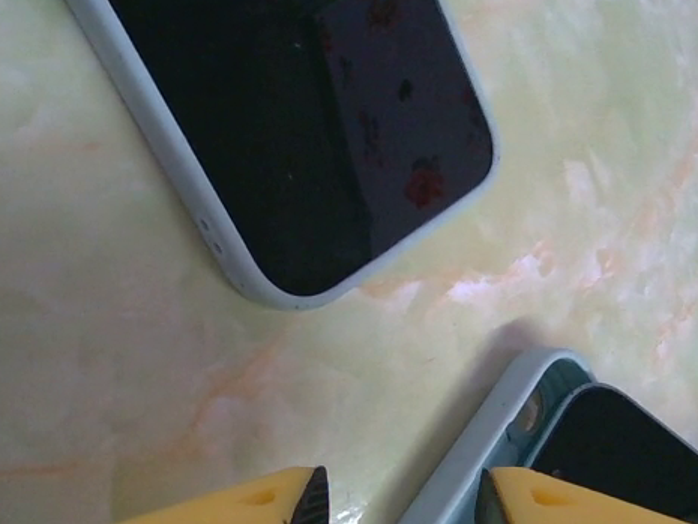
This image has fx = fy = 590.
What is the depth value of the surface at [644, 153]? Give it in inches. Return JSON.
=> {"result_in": 7.8}
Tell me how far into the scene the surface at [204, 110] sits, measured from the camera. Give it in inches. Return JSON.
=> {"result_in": 4.0}
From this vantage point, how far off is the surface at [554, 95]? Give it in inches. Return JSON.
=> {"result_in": 6.8}
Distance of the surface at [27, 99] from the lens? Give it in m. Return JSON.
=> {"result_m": 0.096}
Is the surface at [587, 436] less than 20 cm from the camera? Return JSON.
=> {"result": true}
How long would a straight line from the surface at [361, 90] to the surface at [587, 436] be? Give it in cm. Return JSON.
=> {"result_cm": 9.7}
